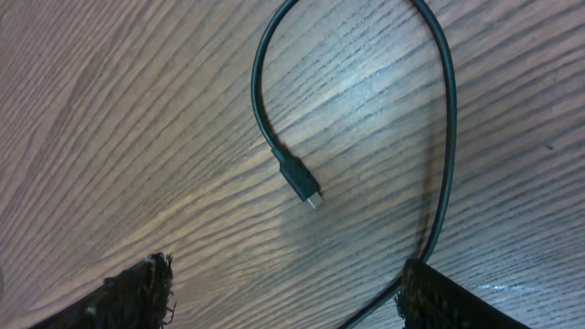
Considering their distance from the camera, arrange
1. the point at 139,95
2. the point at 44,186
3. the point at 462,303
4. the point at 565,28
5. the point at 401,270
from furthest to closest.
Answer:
the point at 44,186, the point at 139,95, the point at 401,270, the point at 565,28, the point at 462,303

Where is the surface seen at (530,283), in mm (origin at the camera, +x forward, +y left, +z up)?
(143, -117, -59)

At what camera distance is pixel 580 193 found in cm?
13.0

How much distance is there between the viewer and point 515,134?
0.13m

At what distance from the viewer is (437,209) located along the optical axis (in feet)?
0.49

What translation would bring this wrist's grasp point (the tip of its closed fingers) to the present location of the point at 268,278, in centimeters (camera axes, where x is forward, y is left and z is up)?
(10.0, 1.4, -4.1)

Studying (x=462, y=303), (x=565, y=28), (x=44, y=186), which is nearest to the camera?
(x=462, y=303)

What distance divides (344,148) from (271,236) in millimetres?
73

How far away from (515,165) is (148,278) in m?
0.16

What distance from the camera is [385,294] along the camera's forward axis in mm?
169

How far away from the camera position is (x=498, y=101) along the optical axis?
0.13 metres

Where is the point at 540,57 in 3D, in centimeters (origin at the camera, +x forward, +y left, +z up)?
(12.6, -10.7, 4.5)

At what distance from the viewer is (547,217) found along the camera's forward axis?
135mm

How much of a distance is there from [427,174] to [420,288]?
0.265 ft

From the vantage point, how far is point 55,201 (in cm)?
25.6

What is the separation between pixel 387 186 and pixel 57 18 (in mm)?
259

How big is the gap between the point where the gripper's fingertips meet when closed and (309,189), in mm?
78

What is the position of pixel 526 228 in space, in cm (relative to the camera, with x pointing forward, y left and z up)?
(13.9, -11.2, -3.1)

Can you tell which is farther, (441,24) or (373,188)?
(373,188)

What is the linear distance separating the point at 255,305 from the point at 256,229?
0.06 meters

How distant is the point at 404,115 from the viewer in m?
0.15

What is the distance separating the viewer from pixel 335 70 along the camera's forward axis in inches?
6.12

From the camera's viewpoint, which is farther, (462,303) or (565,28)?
(565,28)

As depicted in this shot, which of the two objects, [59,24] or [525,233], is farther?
[59,24]

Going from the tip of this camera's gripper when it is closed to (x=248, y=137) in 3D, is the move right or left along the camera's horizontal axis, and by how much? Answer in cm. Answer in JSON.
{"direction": "left", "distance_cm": 2.5}

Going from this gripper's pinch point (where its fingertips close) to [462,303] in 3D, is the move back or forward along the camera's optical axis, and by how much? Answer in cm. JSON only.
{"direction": "back", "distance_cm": 3.0}

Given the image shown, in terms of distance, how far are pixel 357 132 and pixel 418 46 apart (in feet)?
0.16
